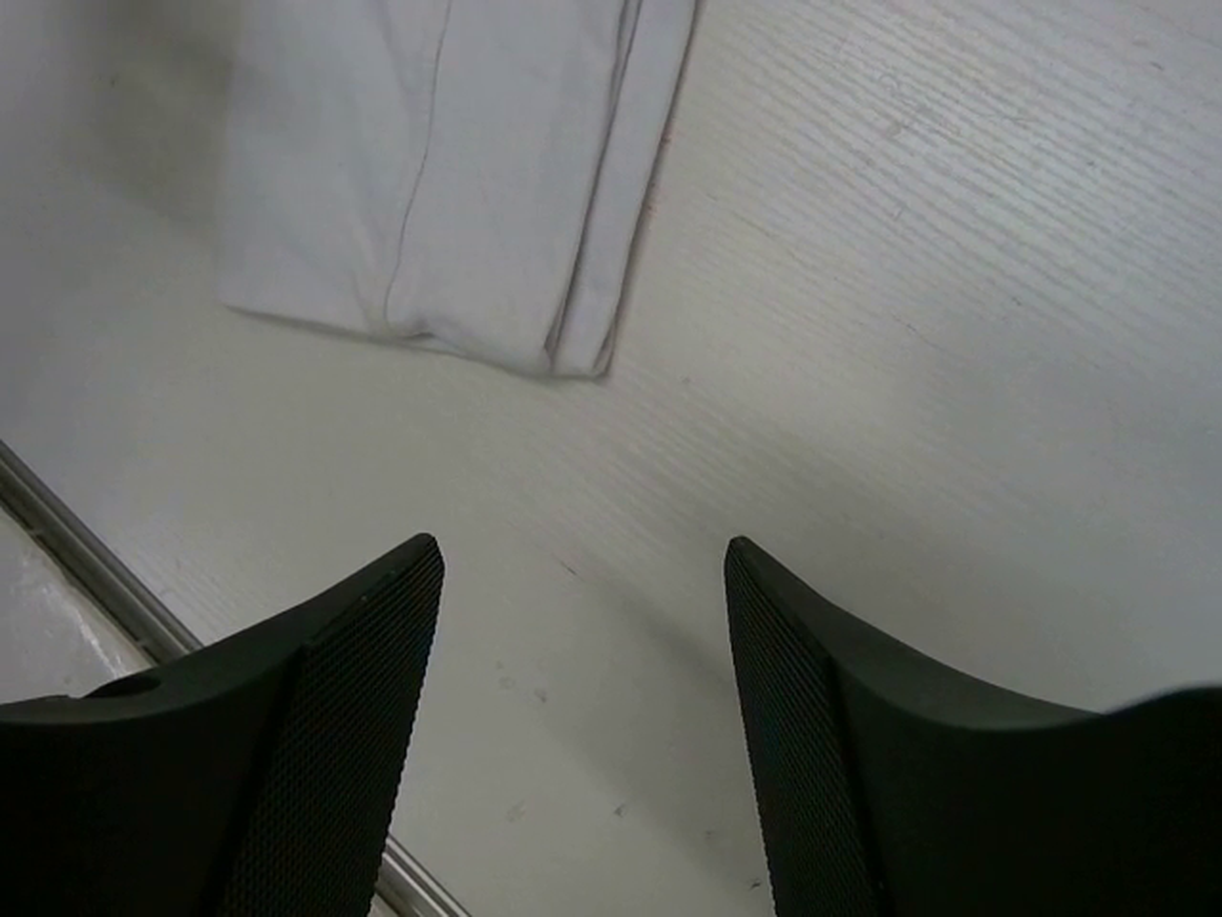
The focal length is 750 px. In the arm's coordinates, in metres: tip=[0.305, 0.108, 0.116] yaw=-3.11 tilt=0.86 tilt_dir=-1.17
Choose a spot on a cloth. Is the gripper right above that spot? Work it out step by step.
Cloth: at (440, 161)
Spot straight below the gripper: (717, 489)
Offset right in the image ≈ -0.102 m
Offset up in the image ≈ 0.114 m
Image right, in the arm's axes = (cos(yaw), sin(yaw)) = (cos(-3.11), sin(-3.11)) = (-1.000, -0.032)
Image up, in the arm's axes = (-sin(yaw), cos(yaw)) = (0.032, -1.000)
Move = offset right * image right + offset up * image up = -0.102 * (-1.000, -0.032) + 0.114 * (0.032, -1.000) = (0.106, -0.111) m
Target = tip + move = (0.305, 0.108) + (0.106, -0.111) = (0.411, -0.003) m
Distance to move = sqrt(0.106^2 + (-0.111)^2) = 0.153 m
Lined up (within 0.02 m)? 0.153 >= 0.02, so no
